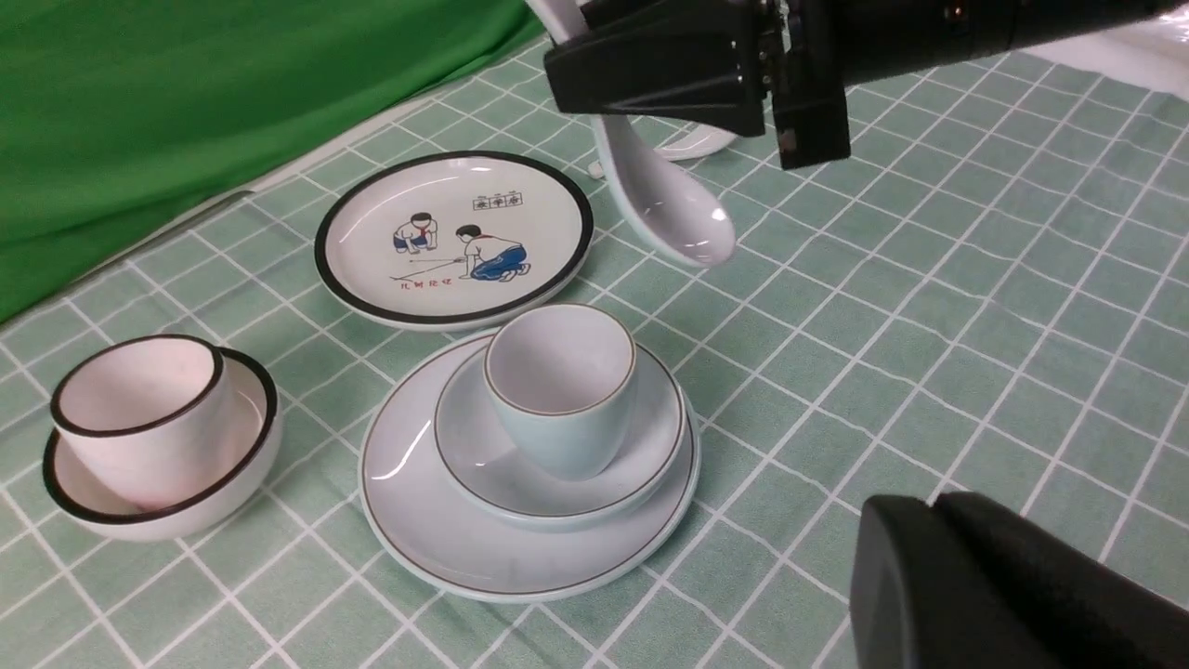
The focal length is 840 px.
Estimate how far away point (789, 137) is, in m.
0.244
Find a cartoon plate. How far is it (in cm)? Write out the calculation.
Position in the image: (451, 242)
Opposite edges: (314, 253), (593, 228)
Span in pixels = √((593 - 314)² + (253 - 228)²) = 280 px
Real span ≈ 18.7 cm
Depth = focal length · real span / span in pixels = 840 · 18.7 / 280 = 56.1 cm
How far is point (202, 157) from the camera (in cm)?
62.4
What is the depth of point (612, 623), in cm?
39.7
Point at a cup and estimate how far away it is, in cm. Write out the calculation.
Position in the image: (559, 359)
Opposite edges: (560, 304), (560, 478)
Span in pixels = 478 - 304 = 174 px
Real span ≈ 8.8 cm
Depth = focal length · real span / span in pixels = 840 · 8.8 / 174 = 42.5 cm
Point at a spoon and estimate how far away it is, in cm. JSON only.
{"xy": [671, 210], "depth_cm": 33.1}
